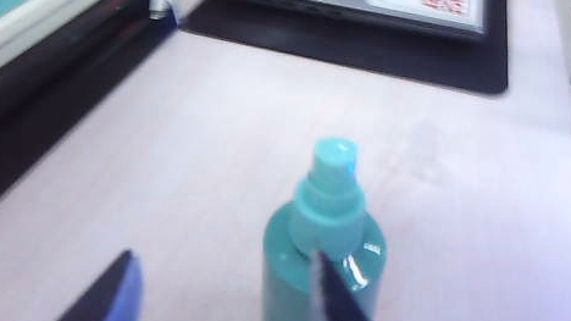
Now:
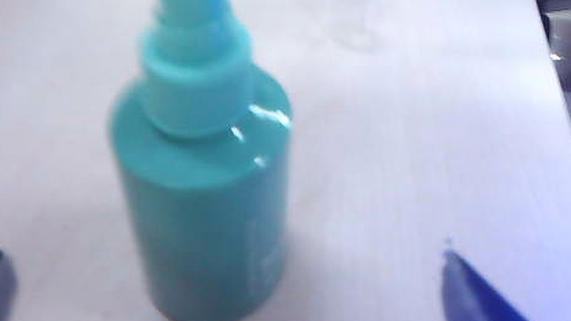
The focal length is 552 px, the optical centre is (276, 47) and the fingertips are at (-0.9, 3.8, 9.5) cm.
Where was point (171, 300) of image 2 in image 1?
out of view
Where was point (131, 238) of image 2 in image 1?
out of view
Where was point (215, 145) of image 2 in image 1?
[335, 266]
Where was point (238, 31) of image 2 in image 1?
[359, 194]
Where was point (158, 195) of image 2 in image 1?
[294, 296]
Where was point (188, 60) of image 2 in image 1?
[329, 212]
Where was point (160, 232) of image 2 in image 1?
[287, 320]
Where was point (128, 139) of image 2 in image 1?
[278, 254]
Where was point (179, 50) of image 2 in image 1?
[325, 206]
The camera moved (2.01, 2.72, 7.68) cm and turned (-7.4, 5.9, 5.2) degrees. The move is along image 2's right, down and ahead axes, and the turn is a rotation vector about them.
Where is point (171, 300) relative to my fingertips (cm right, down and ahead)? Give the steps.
In image 1: out of view, so can't triangulate
Estimated depth ≈ 15.8 cm
Right of the camera = (x − centre x) × depth ÷ focal length = (171 − 276) × 15.8 ÷ 552 = -3.0 cm
Down from the camera = (y − centre y) × depth ÷ focal length = (300 − 47) × 15.8 ÷ 552 = 7.2 cm
Offset = (right, down, depth) − fingertips = (-3.0, 7.2, 15.8) − (-0.9, 3.8, 9.5) = (-2.1, 3.4, 6.3) cm
Would closing now pinch that exact spot? no
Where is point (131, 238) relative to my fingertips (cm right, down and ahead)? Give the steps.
In image 1: out of view, so can't triangulate
Estimated depth ≈ 18.7 cm
Right of the camera = (x − centre x) × depth ÷ focal length = (131 − 276) × 18.7 ÷ 552 = -4.9 cm
Down from the camera = (y − centre y) × depth ÷ focal length = (238 − 47) × 18.7 ÷ 552 = 6.5 cm
Offset = (right, down, depth) − fingertips = (-4.9, 6.5, 18.7) − (-0.9, 3.8, 9.5) = (-4.0, 2.7, 9.2) cm
Would closing now pinch that exact spot? no
